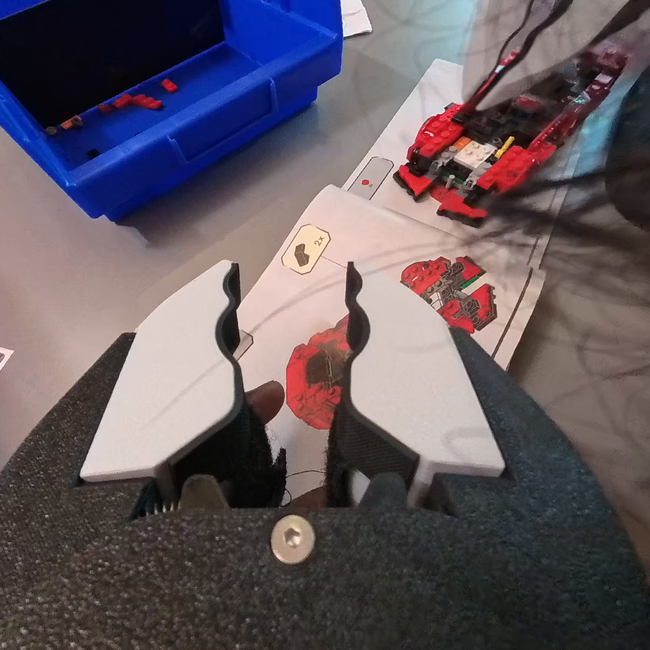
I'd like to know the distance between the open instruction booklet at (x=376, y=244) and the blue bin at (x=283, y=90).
13.0 centimetres.
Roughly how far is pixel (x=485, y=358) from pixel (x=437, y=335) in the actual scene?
1.2 centimetres.
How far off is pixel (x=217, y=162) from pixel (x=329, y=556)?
26.5 centimetres.
